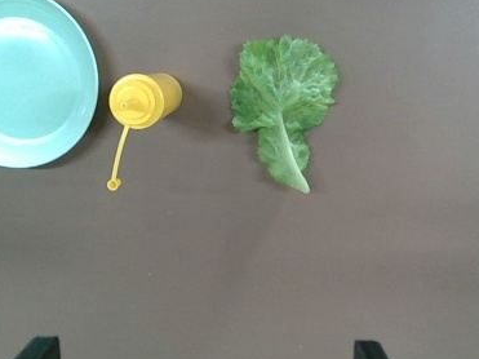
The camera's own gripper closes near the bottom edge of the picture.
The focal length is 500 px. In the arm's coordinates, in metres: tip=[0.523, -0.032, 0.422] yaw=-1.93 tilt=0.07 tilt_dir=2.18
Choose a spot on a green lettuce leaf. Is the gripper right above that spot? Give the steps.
Green lettuce leaf: pixel (288, 78)
Where the gripper would land: (246, 156)
Gap right in the picture ≈ 0.047 m
Gap up in the picture ≈ 0.090 m
Picture right, in the arm's axes = (cos(yaw), sin(yaw)) = (cos(-1.93), sin(-1.93)) = (-0.352, -0.936)
Picture up, in the arm's axes = (-sin(yaw), cos(yaw)) = (0.936, -0.352)
Move = gap right * picture right + gap up * picture up = 0.047 * (-0.352, -0.936) + 0.090 * (0.936, -0.352) = (0.068, -0.076) m
Goal = tip + move = (0.523, -0.032) + (0.068, -0.076) = (0.591, -0.108) m
Distance to move = sqrt(0.068^2 + (-0.076)^2) = 0.102 m
Lined up (within 0.02 m)? 0.102 >= 0.02, so no
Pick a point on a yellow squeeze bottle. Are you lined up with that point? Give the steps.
Yellow squeeze bottle: pixel (142, 100)
Where the gripper would land: (246, 156)
Gap right in the picture ≈ -0.083 m
Gap up in the picture ≈ 0.073 m
Picture right, in the arm's axes = (cos(yaw), sin(yaw)) = (cos(-1.93), sin(-1.93)) = (-0.352, -0.936)
Picture up, in the arm's axes = (-sin(yaw), cos(yaw)) = (0.936, -0.352)
Move = gap right * picture right + gap up * picture up = -0.083 * (-0.352, -0.936) + 0.073 * (0.936, -0.352) = (0.098, 0.052) m
Goal = tip + move = (0.523, -0.032) + (0.098, 0.052) = (0.621, 0.020) m
Distance to move = sqrt(0.098^2 + 0.052^2) = 0.111 m
Lined up (within 0.02 m)? 0.111 >= 0.02, so no
